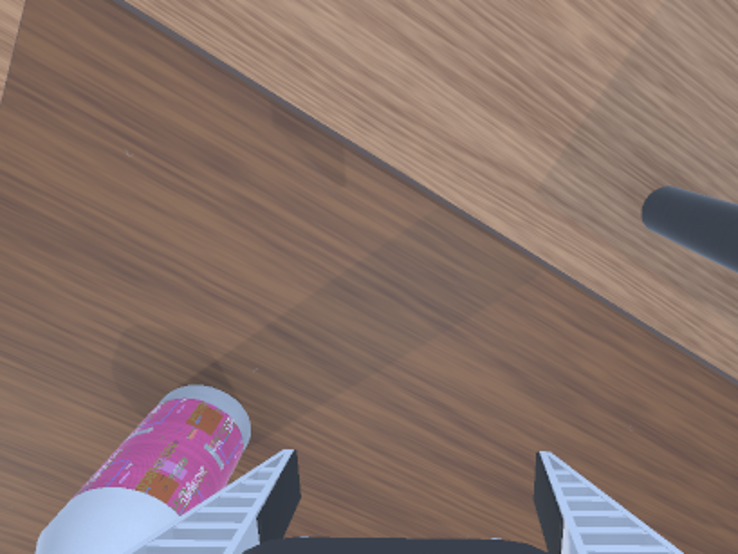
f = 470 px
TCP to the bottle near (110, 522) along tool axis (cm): 5
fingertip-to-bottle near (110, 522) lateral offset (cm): left by 13
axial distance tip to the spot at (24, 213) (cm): 13
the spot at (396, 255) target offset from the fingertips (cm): left by 2; up by 4; forward by 15
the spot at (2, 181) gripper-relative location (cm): left by 22; up by 8; forward by 13
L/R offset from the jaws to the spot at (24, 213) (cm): left by 21
